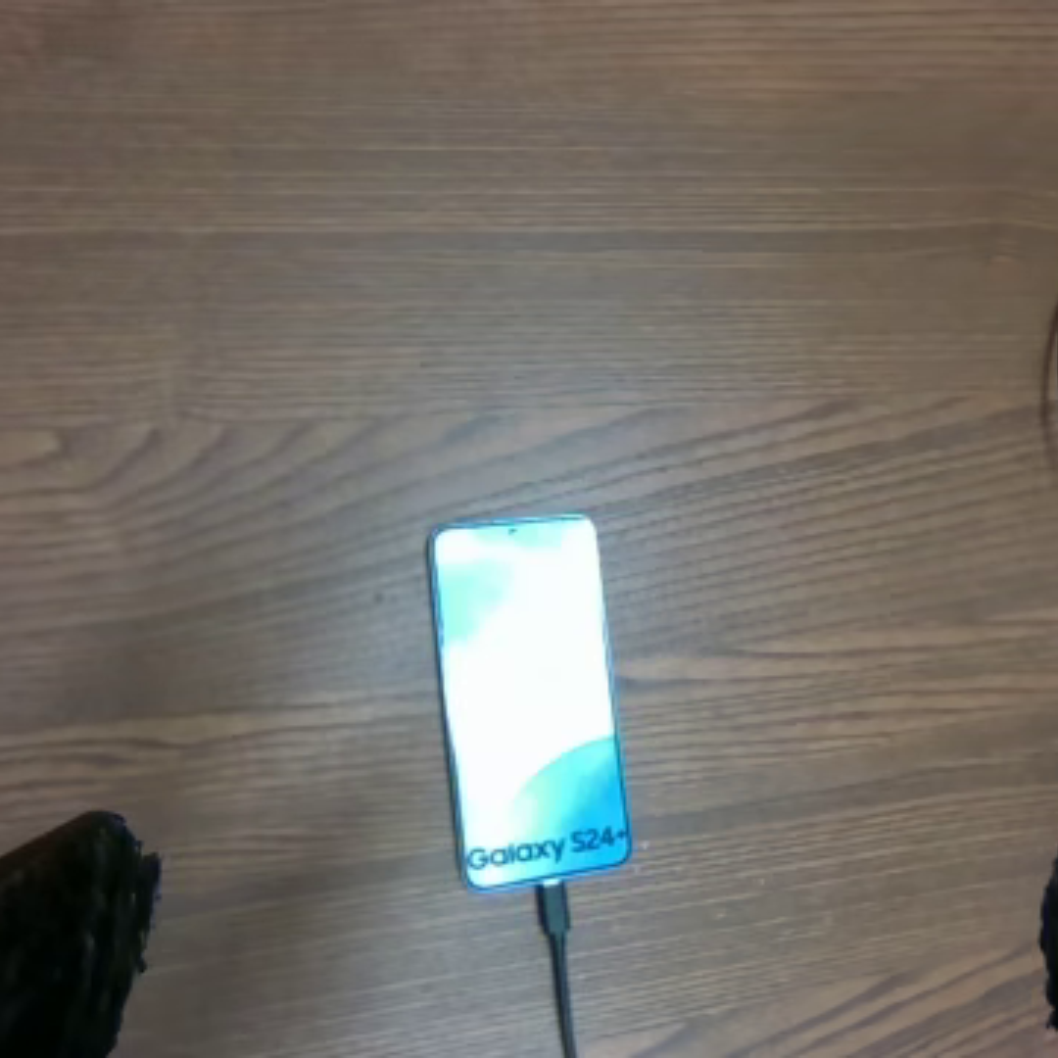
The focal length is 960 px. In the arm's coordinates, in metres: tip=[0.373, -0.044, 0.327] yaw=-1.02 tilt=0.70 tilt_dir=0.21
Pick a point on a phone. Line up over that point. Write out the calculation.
Phone: at (524, 700)
Spot straight below the gripper: (394, 751)
Error right in the image: about 0.055 m
Error up in the image: about 0.023 m
Image right, in the arm's axes = (cos(yaw), sin(yaw)) = (cos(-1.02), sin(-1.02)) = (0.523, -0.852)
Image up, in the arm's axes = (-sin(yaw), cos(yaw)) = (0.852, 0.523)
Move = error right * image right + error up * image up = 0.055 * (0.523, -0.852) + 0.023 * (0.852, 0.523) = (0.048, -0.035) m
Target = tip + move = (0.373, -0.044) + (0.048, -0.035) = (0.421, -0.079) m
Distance to move = sqrt(0.048^2 + (-0.035)^2) = 0.059 m
Lined up to begin with (within 0.02 m)? 0.059 >= 0.02, so no
